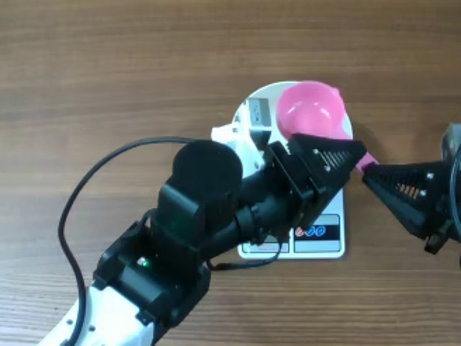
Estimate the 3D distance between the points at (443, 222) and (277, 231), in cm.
16.1
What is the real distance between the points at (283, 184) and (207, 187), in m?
0.114
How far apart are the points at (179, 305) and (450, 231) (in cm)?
27.0
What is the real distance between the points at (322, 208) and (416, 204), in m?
0.095
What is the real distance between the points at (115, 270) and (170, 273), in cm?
4.5
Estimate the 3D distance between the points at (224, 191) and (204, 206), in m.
0.019
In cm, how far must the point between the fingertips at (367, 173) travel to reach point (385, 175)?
1.9
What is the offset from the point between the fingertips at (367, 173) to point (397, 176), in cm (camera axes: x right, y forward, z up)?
2.9, -0.4, -0.3
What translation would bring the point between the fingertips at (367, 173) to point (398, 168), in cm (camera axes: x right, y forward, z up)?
3.0, -0.8, 0.5
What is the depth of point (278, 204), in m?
0.591
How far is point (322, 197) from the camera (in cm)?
58.0
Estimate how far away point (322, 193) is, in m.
0.578
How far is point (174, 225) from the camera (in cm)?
51.2
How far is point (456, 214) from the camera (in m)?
0.585
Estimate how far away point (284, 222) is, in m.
0.608
